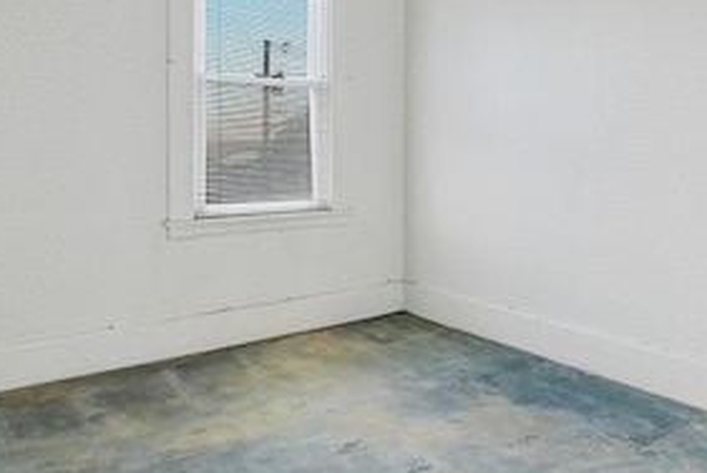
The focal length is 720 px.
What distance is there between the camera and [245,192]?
14.8ft

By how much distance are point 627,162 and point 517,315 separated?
1.19m

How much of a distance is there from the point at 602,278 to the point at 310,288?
1890mm

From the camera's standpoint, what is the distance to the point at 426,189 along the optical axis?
481 cm

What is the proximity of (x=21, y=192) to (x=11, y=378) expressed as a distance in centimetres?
89

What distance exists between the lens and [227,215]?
4.39 m

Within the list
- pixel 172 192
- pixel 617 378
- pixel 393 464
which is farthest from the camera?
pixel 172 192

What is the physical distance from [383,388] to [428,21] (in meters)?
2.40

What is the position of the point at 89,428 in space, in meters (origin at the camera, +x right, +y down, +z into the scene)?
(-1.07, 0.78, 3.34)

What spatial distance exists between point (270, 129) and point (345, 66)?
25.4 inches

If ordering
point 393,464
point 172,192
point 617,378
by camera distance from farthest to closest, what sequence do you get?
1. point 172,192
2. point 617,378
3. point 393,464

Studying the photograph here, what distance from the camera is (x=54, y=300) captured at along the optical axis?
395 cm

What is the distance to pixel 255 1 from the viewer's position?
14.3 feet

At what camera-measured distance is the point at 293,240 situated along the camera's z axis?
461cm

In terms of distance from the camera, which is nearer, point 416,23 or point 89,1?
point 89,1

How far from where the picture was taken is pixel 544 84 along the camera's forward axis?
3835mm

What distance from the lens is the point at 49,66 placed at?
3.78 m

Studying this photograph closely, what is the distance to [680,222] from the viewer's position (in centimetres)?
317

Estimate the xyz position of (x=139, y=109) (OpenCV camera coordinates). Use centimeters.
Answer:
(-112, -70, 403)

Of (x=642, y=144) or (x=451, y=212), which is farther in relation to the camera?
(x=451, y=212)

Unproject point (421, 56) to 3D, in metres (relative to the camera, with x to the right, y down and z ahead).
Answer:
(0.47, -1.22, 4.73)

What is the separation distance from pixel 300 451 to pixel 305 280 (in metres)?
1.77
